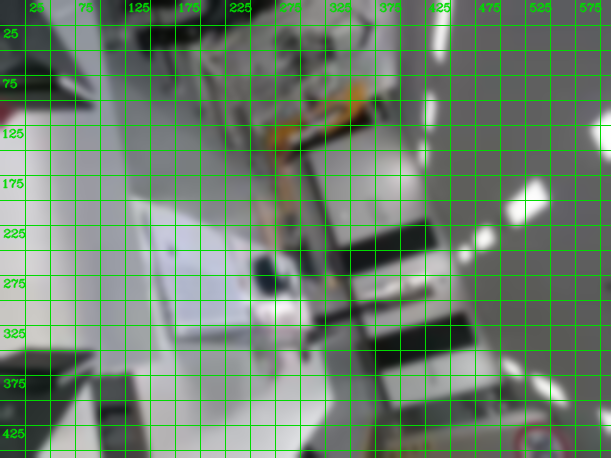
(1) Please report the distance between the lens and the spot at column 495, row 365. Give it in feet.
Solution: 30.0 ft
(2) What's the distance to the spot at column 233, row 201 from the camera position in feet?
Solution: 12.1 ft
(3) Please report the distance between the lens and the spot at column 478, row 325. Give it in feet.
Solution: 30.5 ft
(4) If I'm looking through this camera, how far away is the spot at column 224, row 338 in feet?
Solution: 2.5 ft
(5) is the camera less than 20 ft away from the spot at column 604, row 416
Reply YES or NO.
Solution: YES
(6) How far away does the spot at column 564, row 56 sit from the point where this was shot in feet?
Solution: 10.2 ft
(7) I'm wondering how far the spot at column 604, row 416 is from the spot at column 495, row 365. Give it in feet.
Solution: 15.9 ft
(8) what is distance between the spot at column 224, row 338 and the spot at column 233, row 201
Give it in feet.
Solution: 9.9 ft
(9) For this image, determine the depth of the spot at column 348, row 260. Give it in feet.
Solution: 32.5 ft
